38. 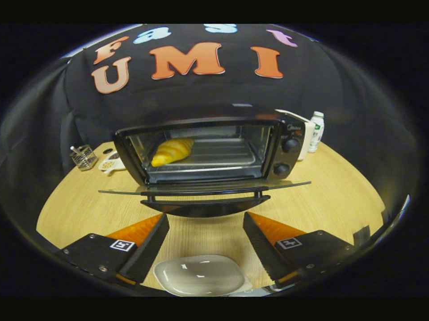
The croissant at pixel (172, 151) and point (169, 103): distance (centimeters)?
That's roughly 56.6 cm.

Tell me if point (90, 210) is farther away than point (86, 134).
No.

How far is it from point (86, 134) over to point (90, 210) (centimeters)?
Around 92.3 cm, point to point.

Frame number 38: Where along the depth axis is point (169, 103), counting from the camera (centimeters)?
Around 74.7 cm.

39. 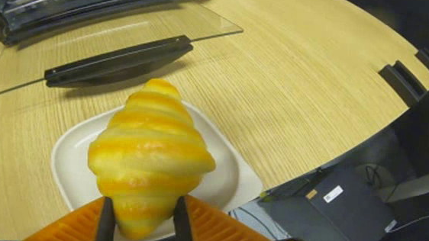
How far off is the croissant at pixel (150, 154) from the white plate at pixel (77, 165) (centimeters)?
Looks like 11.5 cm.

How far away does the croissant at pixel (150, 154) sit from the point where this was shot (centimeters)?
Close to 12.1 cm.

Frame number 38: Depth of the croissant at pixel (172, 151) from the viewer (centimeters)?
Approximately 32.8 cm.

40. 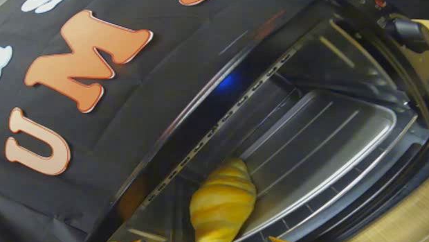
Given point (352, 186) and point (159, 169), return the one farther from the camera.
That would be point (352, 186).

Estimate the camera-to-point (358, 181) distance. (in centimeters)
15.8 cm or so.

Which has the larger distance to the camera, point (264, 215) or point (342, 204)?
Point (264, 215) is further.

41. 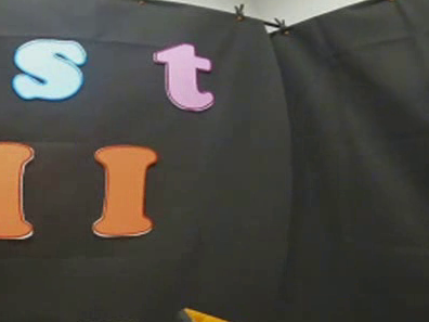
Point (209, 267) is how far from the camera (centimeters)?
Approximately 108.9 cm.

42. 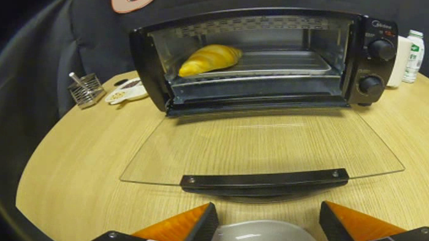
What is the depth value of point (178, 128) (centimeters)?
33.0 cm from the camera.

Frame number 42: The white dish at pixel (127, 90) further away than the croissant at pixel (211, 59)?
Yes.

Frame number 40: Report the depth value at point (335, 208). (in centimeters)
Roughly 16.6 cm from the viewpoint.

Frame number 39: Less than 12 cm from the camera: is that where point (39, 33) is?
No.

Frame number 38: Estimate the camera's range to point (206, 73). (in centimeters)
Depth: 64.4 cm.

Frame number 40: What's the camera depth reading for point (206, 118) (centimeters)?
That's 13.2 cm.

